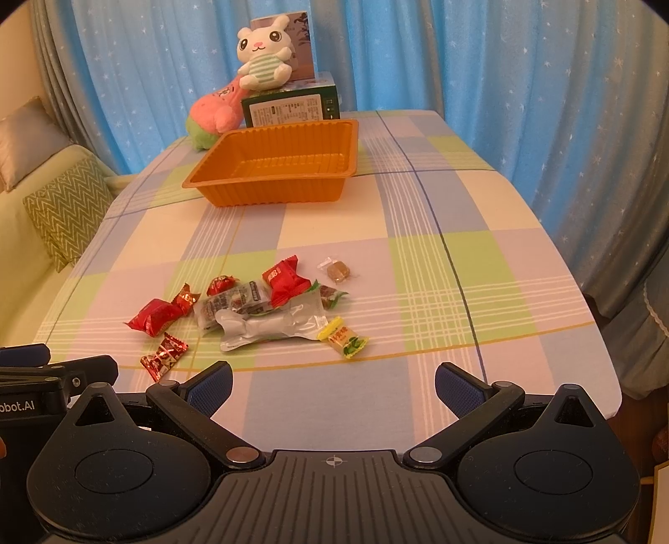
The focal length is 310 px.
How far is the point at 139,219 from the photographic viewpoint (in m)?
0.51

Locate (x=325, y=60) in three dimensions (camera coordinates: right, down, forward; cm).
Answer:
(-2.2, -63.5, 70.2)

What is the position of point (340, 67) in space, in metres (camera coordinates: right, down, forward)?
(0.020, -0.615, 0.713)

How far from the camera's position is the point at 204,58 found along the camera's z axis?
2.503 ft

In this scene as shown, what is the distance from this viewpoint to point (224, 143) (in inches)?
21.19

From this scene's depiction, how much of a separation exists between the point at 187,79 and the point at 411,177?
92.9 cm

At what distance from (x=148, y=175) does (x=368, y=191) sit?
0.56 m

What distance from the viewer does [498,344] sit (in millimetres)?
278

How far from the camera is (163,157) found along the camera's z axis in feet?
2.34

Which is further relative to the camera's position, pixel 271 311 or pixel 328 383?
pixel 271 311

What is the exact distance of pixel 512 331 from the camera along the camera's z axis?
0.934 feet

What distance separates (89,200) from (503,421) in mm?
1488

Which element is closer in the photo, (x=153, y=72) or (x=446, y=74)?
(x=446, y=74)

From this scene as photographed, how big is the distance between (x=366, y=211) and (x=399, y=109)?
1.744ft

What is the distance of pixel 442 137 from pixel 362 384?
589 mm

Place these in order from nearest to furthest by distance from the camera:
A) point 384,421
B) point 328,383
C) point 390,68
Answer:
point 384,421
point 328,383
point 390,68

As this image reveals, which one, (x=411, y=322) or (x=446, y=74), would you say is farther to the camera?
(x=446, y=74)

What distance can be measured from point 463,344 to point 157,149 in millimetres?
1445

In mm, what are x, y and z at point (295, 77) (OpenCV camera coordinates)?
(-92, -512, 629)

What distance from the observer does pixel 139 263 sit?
421mm

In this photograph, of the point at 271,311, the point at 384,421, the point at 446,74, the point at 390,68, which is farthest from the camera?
the point at 390,68

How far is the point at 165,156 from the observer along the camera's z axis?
0.72m

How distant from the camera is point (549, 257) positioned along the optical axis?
347 millimetres
